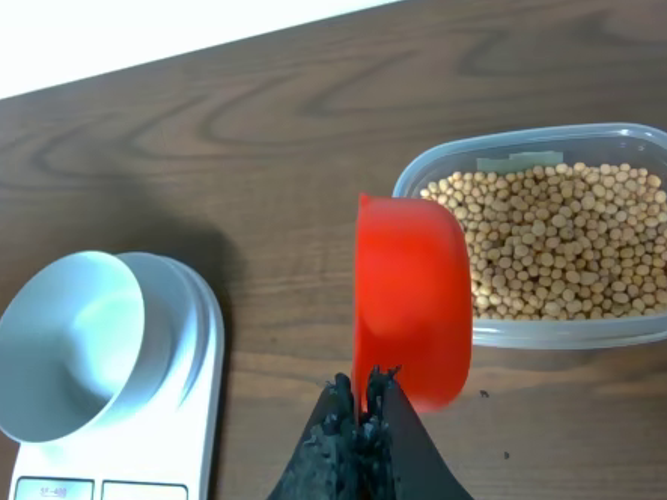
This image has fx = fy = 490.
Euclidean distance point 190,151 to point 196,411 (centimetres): 24
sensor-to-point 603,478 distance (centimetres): 26
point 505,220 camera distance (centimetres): 28
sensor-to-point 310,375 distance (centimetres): 33
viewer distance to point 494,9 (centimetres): 41
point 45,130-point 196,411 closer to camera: point 196,411
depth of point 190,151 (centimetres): 45
